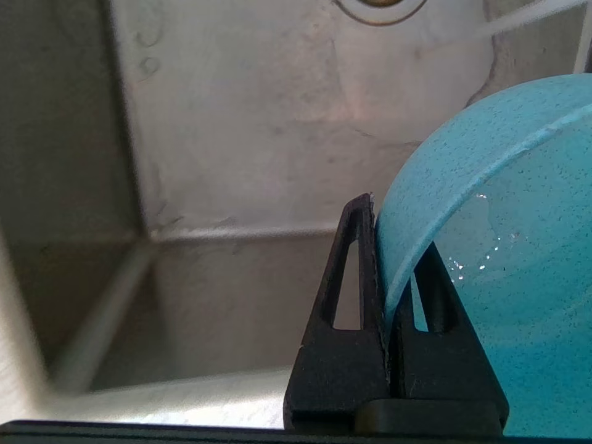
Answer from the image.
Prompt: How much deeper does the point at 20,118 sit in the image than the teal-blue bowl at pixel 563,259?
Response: 0.074 metres.

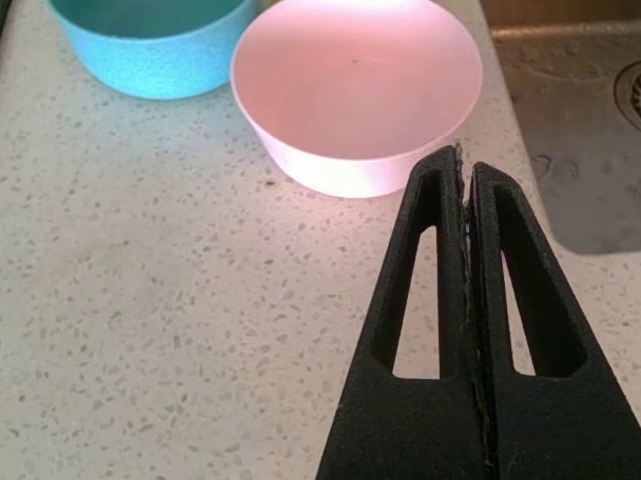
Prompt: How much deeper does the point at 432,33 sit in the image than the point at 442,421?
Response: 0.272 metres.

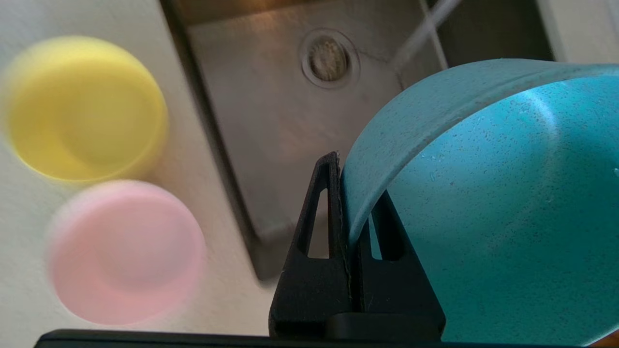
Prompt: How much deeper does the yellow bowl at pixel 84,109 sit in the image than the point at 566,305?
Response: 0.171 metres.

